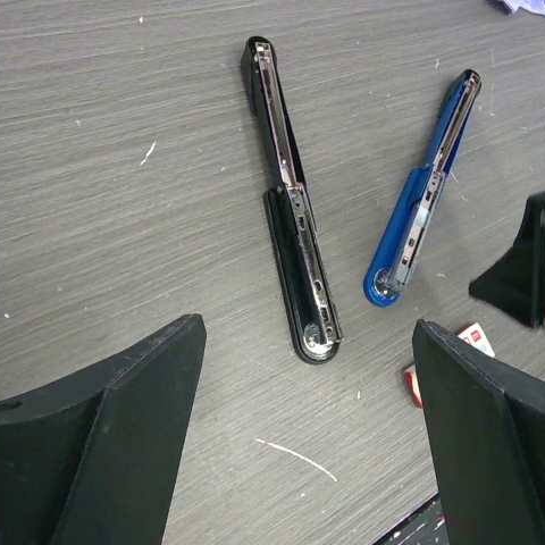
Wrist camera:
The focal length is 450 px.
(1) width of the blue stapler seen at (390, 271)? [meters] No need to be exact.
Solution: 0.04m
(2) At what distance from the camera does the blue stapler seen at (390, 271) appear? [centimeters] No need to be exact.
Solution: 41cm
